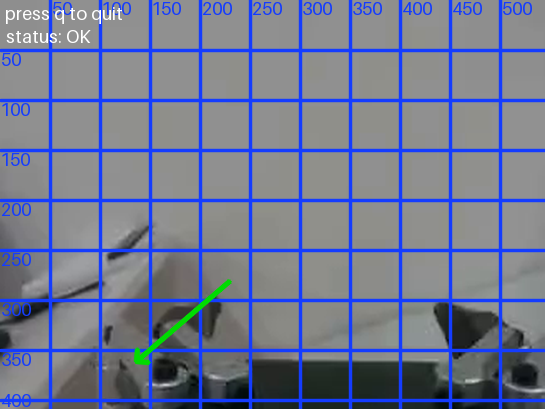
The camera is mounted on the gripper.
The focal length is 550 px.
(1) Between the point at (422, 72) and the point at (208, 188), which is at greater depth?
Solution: the point at (208, 188)
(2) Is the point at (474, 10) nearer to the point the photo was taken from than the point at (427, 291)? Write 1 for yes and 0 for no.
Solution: 1
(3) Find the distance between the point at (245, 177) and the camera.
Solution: ~70.9 cm
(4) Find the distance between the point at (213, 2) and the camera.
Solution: ~65.9 cm
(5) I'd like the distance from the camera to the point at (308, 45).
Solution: ~64.5 cm
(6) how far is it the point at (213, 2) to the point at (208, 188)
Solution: ~23.3 cm
